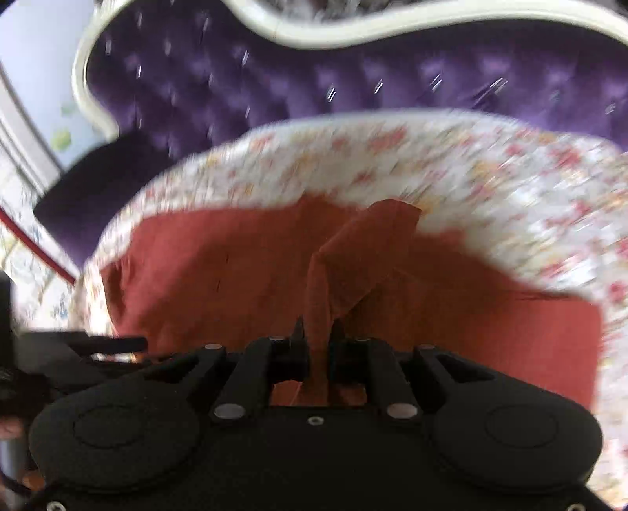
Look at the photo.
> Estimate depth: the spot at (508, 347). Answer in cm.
14.8 cm.
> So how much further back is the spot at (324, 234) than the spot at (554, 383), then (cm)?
15.1 cm.
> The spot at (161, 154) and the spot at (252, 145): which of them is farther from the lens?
The spot at (161, 154).
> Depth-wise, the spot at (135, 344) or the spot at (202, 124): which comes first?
The spot at (135, 344).
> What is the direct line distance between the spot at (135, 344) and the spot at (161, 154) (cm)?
54.7 cm.
